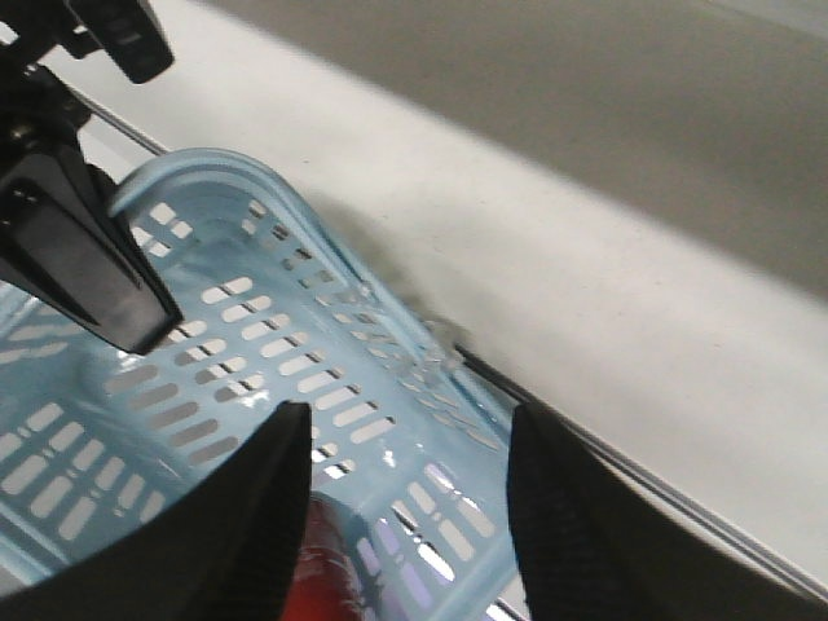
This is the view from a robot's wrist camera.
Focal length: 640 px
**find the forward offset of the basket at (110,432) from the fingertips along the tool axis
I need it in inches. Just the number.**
8.5

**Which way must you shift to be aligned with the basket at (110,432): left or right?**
left

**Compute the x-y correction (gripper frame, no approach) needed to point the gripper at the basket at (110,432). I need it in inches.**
left: 6.8, down: 5.4

